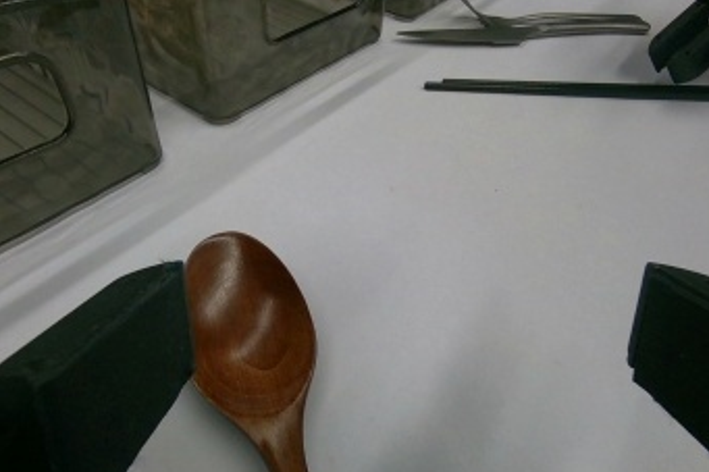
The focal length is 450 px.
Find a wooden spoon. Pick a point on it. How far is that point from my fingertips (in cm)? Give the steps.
Where the fingertips would meet: pixel (408, 277), depth ≈ 11.4 cm
Wooden spoon: pixel (252, 342), depth ≈ 14.7 cm
Forward = object depth - fingertip depth = 14.7 - 11.4 = 3.3 cm
Right of the fingertips ≈ -4.8 cm
Down from the fingertips ≈ 2.3 cm
Straight-line distance = √(forward² + right² + down²) = √(3.3² + (-4.8)² + 2.3²) = 6.3 cm
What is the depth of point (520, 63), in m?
0.32
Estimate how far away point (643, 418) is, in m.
0.15
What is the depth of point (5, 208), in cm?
15.8
